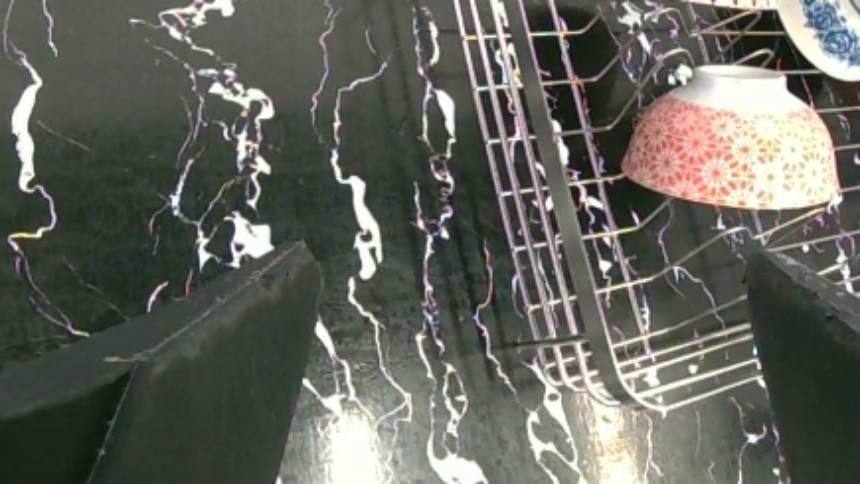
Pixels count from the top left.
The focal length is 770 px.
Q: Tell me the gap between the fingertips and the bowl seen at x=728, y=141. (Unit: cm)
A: 24.9 centimetres
